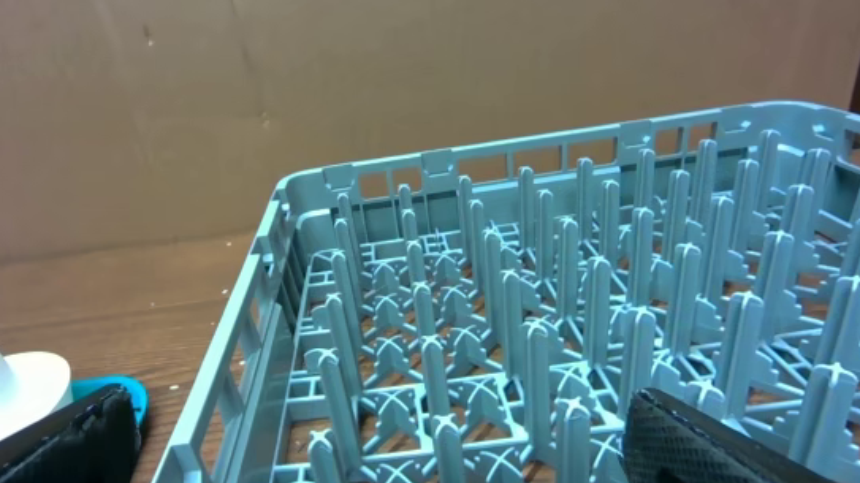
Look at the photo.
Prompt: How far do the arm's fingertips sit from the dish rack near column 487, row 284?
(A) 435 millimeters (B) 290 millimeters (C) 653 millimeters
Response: B

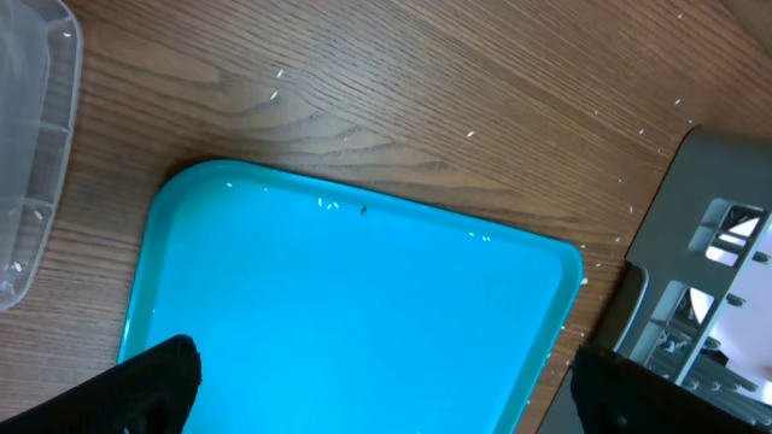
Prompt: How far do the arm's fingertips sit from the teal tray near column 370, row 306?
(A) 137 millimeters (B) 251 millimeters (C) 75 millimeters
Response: B

